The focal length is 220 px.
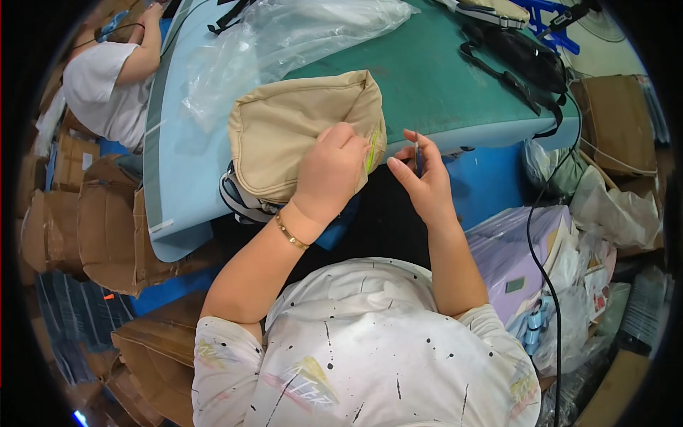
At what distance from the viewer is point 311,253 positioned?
1.859ft

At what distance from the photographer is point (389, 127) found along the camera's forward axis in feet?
1.014

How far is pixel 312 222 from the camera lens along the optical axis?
244 millimetres

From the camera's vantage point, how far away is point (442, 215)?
27.0cm

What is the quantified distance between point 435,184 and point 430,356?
0.210 meters

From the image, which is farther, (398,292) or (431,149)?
(398,292)

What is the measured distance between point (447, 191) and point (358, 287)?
0.688ft

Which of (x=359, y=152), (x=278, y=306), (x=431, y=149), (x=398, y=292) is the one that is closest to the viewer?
(x=359, y=152)

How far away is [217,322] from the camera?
21.7cm

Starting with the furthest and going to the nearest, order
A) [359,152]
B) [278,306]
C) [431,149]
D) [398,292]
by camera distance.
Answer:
[278,306]
[398,292]
[431,149]
[359,152]

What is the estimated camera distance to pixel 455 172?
1.044 m

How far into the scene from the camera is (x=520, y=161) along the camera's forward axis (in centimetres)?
103.8

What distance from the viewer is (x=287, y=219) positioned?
24.2 centimetres

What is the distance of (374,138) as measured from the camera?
287 mm

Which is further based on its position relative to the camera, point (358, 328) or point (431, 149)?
point (431, 149)

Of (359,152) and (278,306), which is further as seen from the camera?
(278,306)

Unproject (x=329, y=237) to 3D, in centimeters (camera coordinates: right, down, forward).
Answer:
(-5.4, 3.8, 58.0)

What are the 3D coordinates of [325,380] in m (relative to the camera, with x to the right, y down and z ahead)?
(-0.025, 0.161, 0.180)

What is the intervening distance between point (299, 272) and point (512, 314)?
74.6cm

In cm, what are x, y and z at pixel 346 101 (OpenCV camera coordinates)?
(-0.4, -16.2, 25.9)

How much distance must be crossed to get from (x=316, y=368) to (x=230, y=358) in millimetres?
103

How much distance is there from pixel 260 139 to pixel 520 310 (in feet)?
3.007

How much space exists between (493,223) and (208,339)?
118.0cm
